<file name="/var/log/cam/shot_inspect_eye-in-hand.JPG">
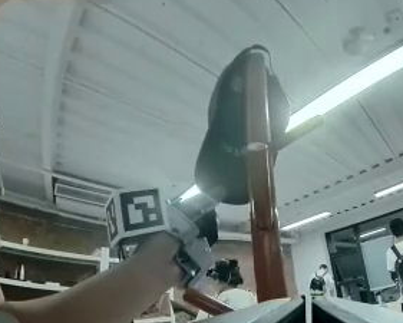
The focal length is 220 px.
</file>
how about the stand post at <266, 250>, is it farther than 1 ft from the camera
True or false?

false

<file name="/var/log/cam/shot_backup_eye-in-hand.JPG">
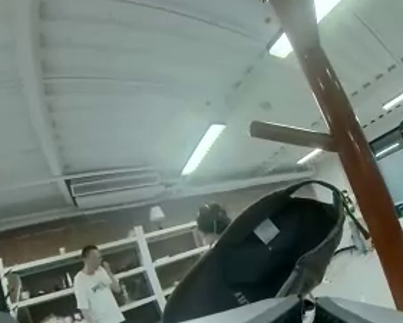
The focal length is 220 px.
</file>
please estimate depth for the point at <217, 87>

8 ft

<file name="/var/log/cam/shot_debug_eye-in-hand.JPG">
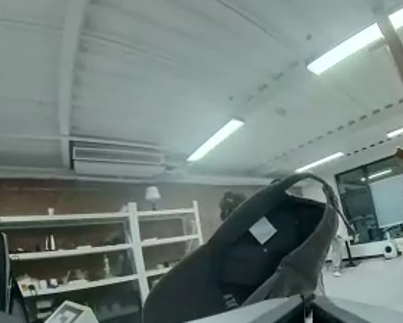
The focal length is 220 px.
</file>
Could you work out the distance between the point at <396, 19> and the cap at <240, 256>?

6 ft

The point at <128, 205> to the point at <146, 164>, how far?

2 ft

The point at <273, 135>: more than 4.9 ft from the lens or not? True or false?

true

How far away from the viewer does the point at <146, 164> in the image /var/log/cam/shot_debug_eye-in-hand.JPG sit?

12 ft

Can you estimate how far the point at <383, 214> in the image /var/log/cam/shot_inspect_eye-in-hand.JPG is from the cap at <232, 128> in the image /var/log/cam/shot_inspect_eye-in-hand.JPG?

17 ft

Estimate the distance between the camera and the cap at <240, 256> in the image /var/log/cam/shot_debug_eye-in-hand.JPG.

1 ft

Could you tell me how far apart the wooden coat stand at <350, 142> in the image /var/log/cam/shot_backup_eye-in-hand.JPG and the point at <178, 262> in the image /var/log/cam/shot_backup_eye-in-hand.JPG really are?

13 ft

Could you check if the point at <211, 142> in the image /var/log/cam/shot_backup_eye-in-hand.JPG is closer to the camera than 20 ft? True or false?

true

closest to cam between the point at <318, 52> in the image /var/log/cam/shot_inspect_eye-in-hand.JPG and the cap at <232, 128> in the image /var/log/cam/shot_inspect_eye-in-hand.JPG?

the cap at <232, 128> in the image /var/log/cam/shot_inspect_eye-in-hand.JPG

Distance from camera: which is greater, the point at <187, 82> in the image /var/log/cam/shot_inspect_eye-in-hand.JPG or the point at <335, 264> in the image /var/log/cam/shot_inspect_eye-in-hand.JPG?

the point at <335, 264> in the image /var/log/cam/shot_inspect_eye-in-hand.JPG

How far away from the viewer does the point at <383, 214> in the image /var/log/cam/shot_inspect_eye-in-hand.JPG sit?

11 ft

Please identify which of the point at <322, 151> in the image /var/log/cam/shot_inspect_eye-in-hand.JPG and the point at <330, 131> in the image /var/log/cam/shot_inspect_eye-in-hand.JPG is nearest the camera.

the point at <330, 131> in the image /var/log/cam/shot_inspect_eye-in-hand.JPG

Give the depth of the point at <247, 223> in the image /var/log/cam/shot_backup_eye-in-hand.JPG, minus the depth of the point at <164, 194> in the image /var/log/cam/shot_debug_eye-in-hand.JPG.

-13 ft

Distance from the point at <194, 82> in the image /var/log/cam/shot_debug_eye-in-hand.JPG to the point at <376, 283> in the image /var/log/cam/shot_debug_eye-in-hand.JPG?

13 ft

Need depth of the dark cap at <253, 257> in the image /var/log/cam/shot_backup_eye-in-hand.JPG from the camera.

1 ft

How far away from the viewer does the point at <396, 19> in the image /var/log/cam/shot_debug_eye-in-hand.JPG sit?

3 ft

